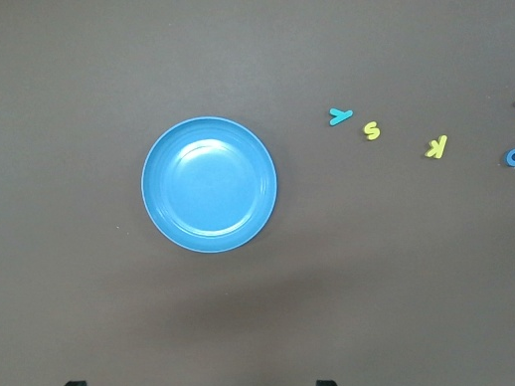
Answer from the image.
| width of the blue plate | 19.8 cm |
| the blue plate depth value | 57.8 cm |
